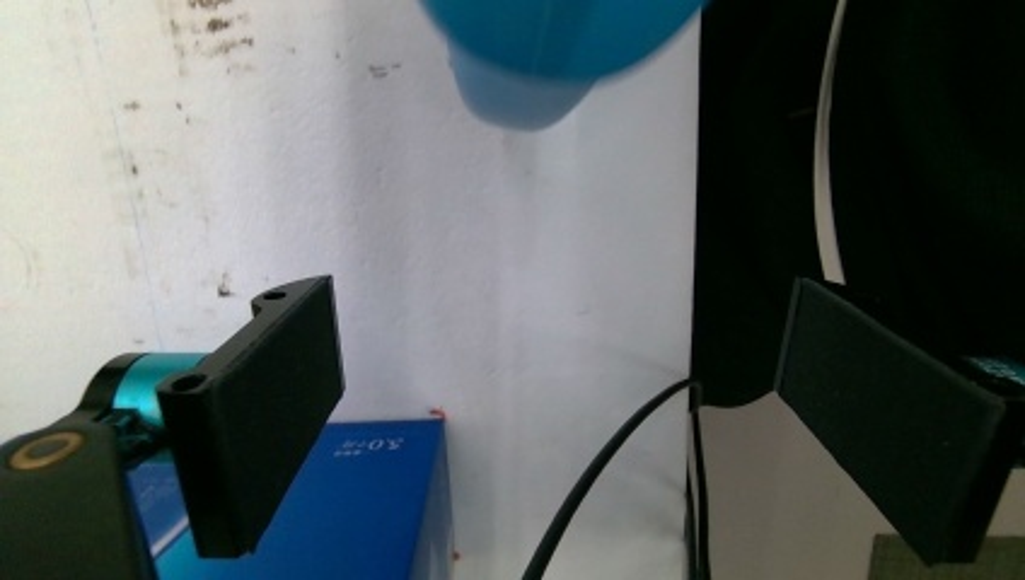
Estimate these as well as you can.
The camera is 282 millimeters above the table.
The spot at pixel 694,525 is 0 millimeters above the table.
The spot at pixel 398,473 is 56 millimeters above the table.
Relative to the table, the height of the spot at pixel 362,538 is 100 millimeters.
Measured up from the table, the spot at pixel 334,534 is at 97 millimeters.
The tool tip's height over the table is 173 millimeters.
